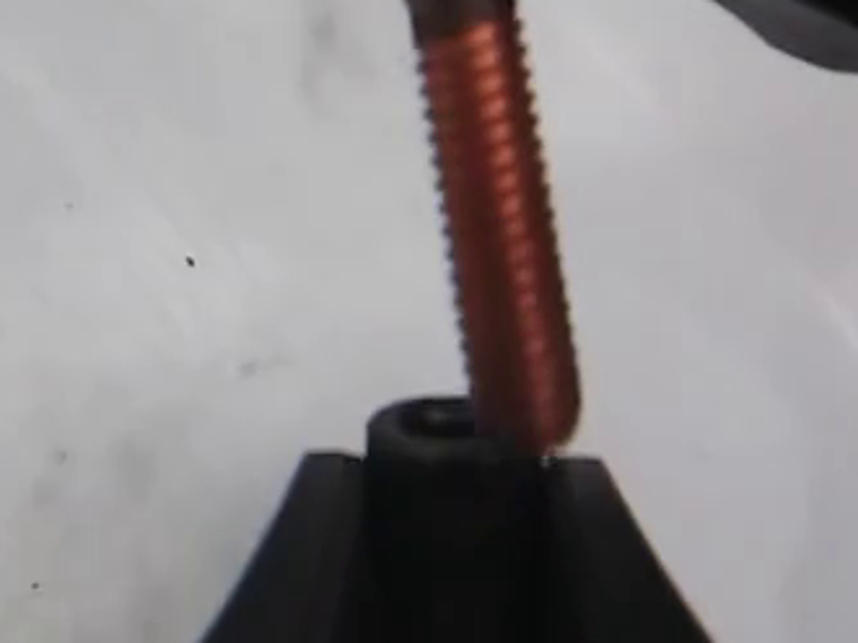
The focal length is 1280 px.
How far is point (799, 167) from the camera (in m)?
0.51
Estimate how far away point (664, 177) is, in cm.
51.1
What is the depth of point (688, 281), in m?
0.48
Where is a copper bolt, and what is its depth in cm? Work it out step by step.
Position in the image: (493, 177)
Endpoints: (468, 16), (535, 452)
Span in the image = √((535 − 468)² + (452 − 16)²) = 441 px
True span ≈ 3.5 cm
Distance = focal length × true span ÷ span in the image = 1280 × 3.5 ÷ 441 = 10.2 cm
